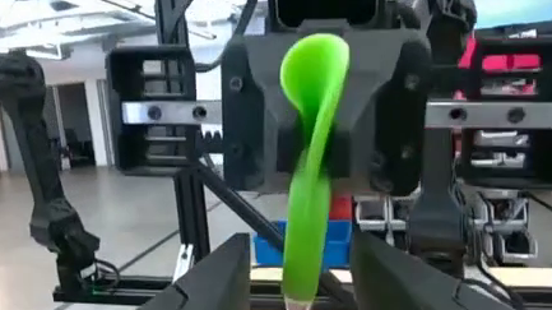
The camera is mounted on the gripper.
- tip-to-green-headed utensil located at x=311, y=74 offset: Right: 0.2 centimeters, up: 4.4 centimeters, forward: 0.4 centimeters
